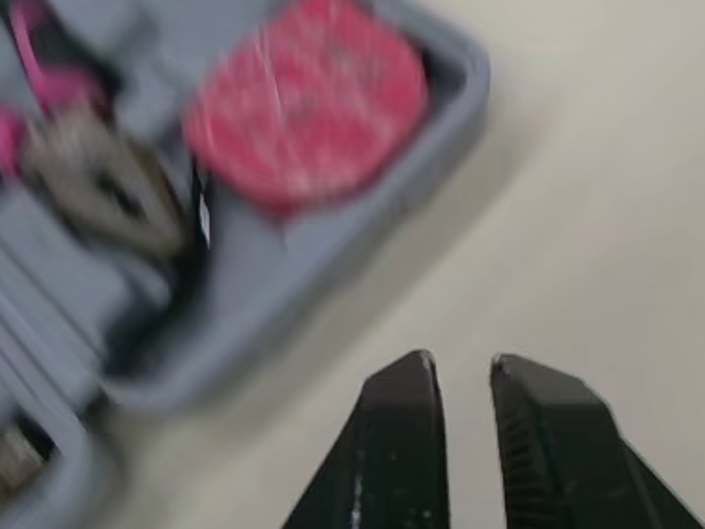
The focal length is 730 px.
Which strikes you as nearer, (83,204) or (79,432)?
(79,432)

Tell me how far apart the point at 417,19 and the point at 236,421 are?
10.5cm

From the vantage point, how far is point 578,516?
2.38 inches

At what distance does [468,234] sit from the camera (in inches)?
6.69

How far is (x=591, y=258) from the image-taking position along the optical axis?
16.0 centimetres

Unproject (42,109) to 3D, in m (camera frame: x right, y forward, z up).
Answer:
(-0.083, 0.204, 0.041)

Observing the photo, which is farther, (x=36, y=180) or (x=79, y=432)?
(x=36, y=180)

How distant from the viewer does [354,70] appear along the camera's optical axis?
0.581 feet

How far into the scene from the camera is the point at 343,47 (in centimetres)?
18.0

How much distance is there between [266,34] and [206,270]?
0.200ft

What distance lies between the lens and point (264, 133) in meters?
0.17

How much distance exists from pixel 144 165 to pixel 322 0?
6.1 centimetres

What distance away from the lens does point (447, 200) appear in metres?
0.17

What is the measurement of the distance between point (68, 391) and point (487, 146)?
4.40 inches

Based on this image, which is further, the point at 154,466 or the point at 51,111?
the point at 51,111

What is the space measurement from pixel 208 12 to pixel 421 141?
0.252 ft

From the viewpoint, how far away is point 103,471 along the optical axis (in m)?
0.16

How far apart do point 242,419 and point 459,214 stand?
2.72 inches

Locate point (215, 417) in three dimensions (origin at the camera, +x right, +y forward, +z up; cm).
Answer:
(-3.1, 16.7, -3.5)

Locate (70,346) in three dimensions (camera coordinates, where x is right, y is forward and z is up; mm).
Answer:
(-64, 170, -19)

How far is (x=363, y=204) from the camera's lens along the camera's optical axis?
6.67 inches
